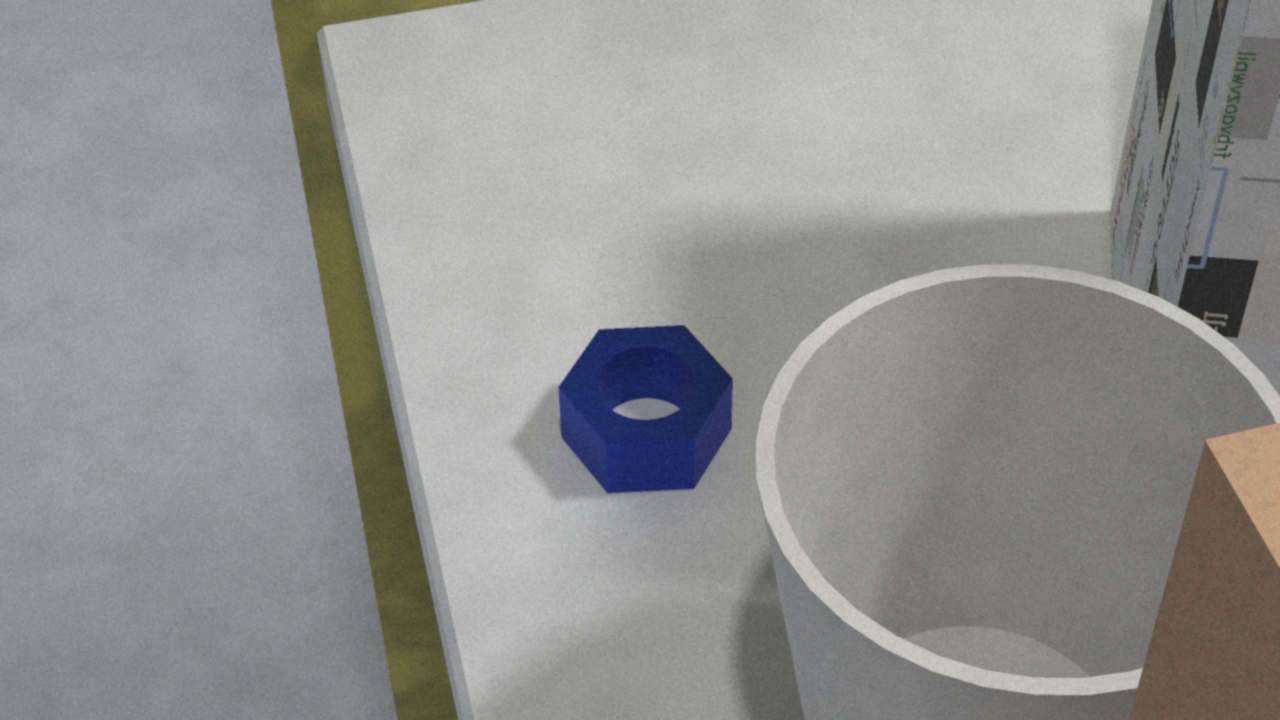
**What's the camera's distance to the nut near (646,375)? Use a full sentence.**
The range from the camera to the nut near (646,375) is 482 millimeters.

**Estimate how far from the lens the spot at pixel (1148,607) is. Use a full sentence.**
The spot at pixel (1148,607) has a depth from the camera of 411 millimeters.

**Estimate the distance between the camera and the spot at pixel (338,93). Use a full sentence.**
The spot at pixel (338,93) is at a depth of 557 millimeters.

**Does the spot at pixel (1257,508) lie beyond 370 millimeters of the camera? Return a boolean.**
false

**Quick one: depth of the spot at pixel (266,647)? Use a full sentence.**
Looking through the camera, the spot at pixel (266,647) is about 1436 millimeters away.

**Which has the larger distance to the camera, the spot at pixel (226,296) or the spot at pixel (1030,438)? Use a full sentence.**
Out of the spot at pixel (226,296) and the spot at pixel (1030,438), the one further from the camera is the spot at pixel (226,296).

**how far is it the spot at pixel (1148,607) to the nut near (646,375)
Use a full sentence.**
The spot at pixel (1148,607) and the nut near (646,375) sit about 125 millimeters from each other.

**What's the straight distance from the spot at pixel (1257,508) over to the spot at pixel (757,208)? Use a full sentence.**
The actual distance between the spot at pixel (1257,508) and the spot at pixel (757,208) is close to 344 millimeters.

